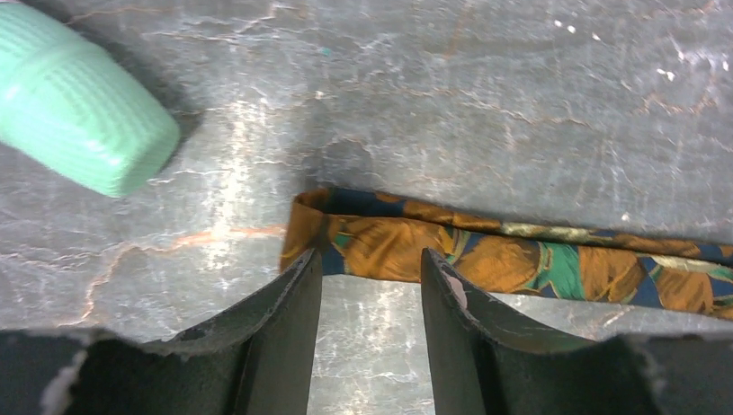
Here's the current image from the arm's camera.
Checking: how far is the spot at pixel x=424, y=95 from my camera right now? Looking through the camera, the spot at pixel x=424, y=95 is about 17.8 cm away.
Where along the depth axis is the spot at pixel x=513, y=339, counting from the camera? The distance from the camera to the spot at pixel x=513, y=339 comes out to 6.7 cm.
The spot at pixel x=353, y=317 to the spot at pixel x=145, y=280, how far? In the real scene, the spot at pixel x=353, y=317 and the spot at pixel x=145, y=280 are separated by 10.1 cm, point to point.
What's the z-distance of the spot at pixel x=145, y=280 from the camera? In this image, the depth of the spot at pixel x=145, y=280 is roughly 18.1 cm.
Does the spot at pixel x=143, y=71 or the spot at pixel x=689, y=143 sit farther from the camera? Between the spot at pixel x=143, y=71 and the spot at pixel x=689, y=143, the one lying at greater depth is the spot at pixel x=689, y=143.
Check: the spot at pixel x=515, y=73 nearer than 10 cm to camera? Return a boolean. false
